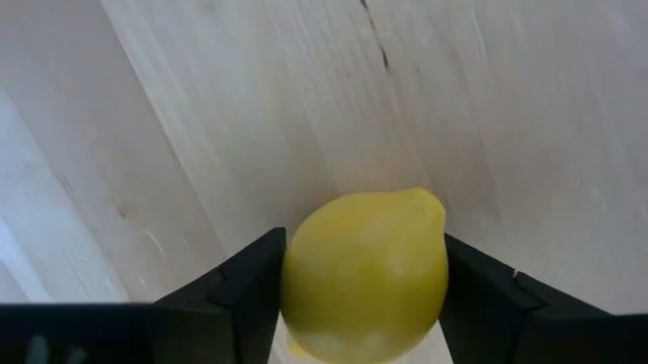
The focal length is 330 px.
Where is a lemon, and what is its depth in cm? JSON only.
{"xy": [366, 273], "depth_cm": 6.9}
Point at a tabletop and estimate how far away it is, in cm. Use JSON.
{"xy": [253, 111], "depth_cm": 9.5}
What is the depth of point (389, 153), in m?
0.094
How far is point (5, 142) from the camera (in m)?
0.108
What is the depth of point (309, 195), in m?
0.100
